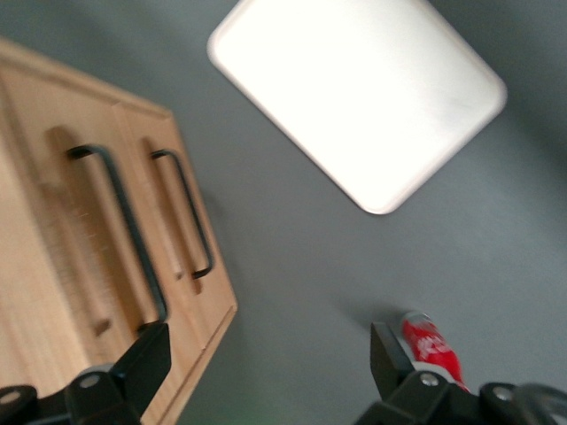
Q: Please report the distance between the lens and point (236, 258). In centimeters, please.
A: roughly 57.4 centimeters
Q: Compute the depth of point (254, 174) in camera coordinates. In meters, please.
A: roughly 0.552 meters
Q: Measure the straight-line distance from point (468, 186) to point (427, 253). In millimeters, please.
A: roughly 123 millimeters
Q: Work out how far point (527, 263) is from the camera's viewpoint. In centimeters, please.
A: roughly 53.8 centimeters
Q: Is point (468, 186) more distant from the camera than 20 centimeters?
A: yes
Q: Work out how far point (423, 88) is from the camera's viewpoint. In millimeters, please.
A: roughly 515 millimeters
